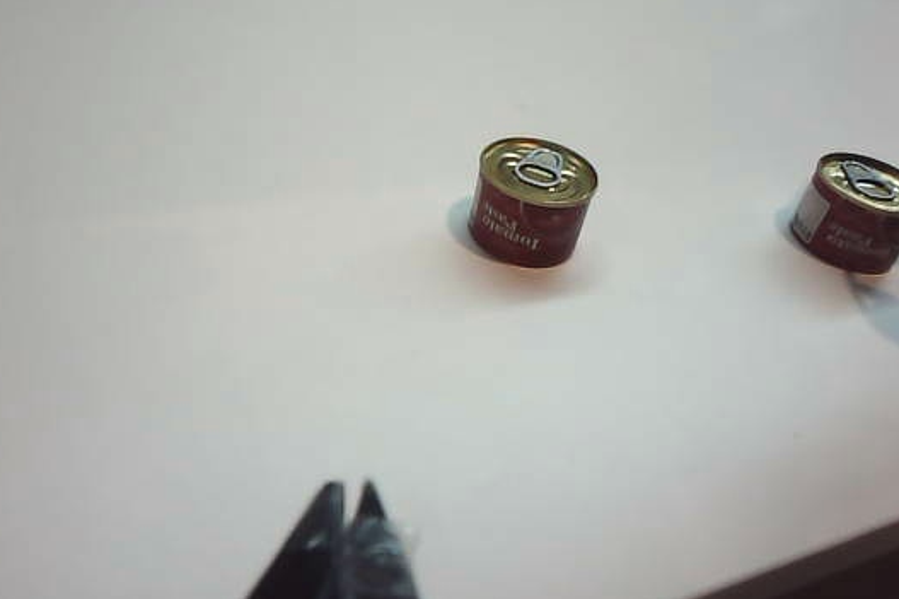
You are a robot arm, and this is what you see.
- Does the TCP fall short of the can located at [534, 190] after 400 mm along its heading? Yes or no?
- no
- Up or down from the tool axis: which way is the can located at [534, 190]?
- For pointing at the can located at [534, 190], the required vertical shift in the end effector's frame is down.
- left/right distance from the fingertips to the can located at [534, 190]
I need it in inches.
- Taken left-right from the claw, the can located at [534, 190] is located 2.1 in right.
